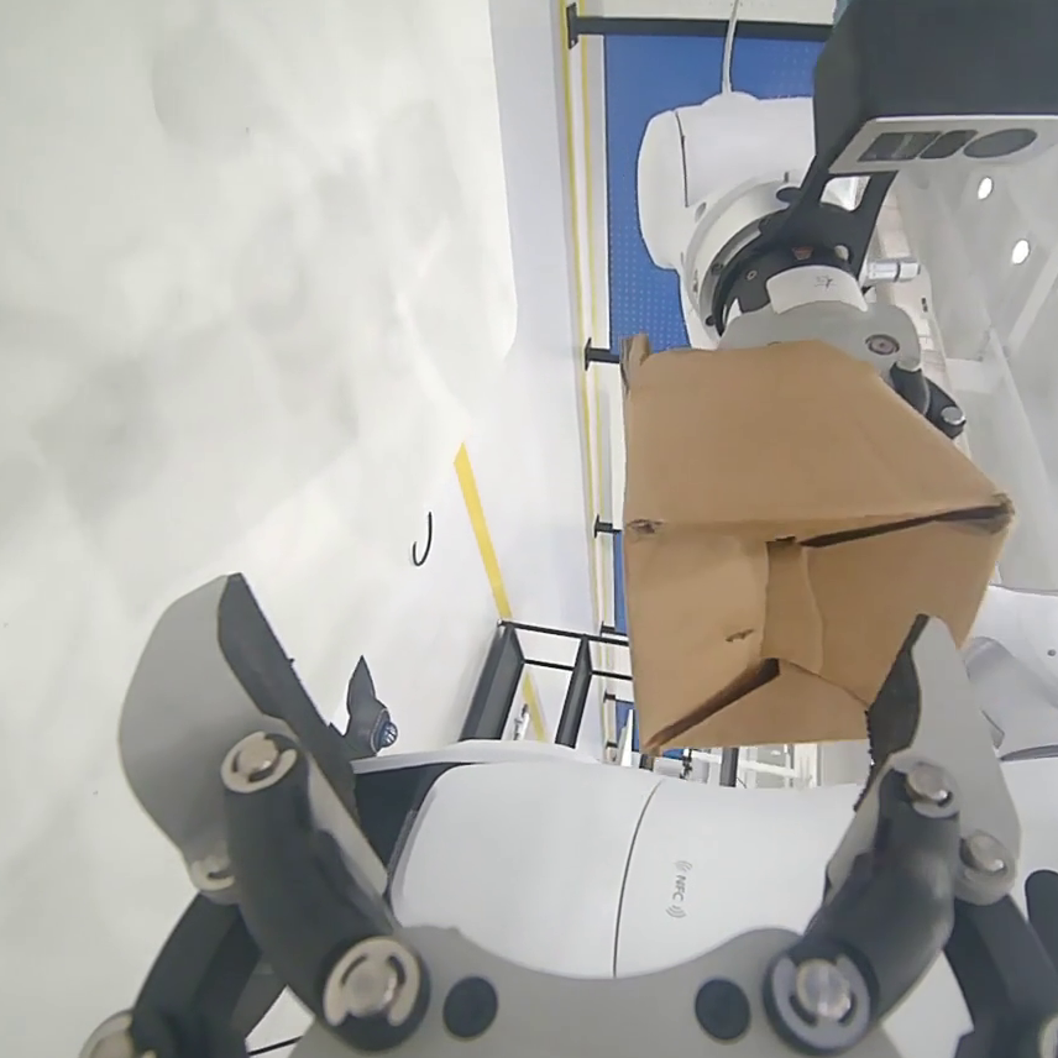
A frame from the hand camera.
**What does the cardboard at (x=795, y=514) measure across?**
3.2 inches.

